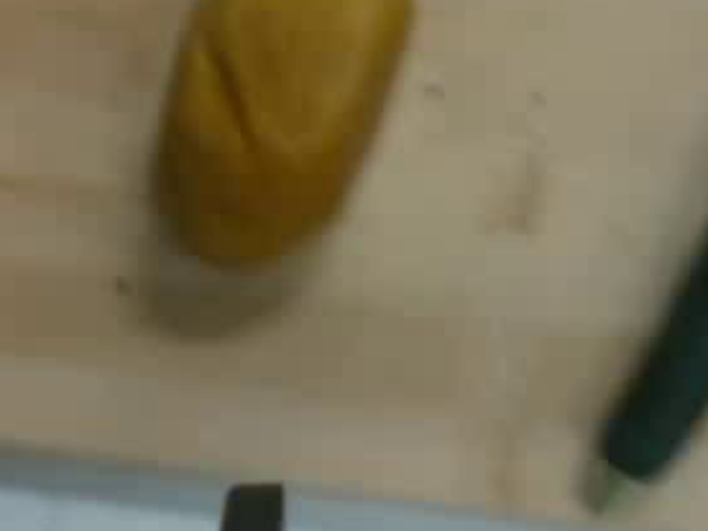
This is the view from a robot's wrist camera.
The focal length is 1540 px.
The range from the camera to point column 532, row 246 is 393 mm.
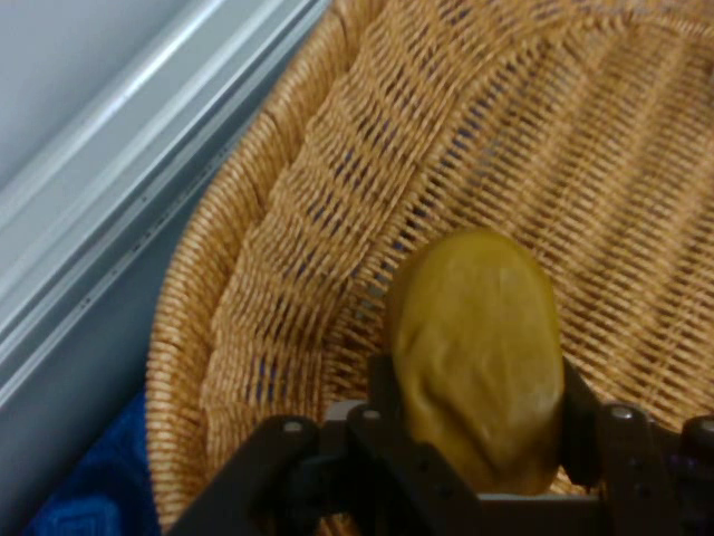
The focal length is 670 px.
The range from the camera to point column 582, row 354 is 252 mm.
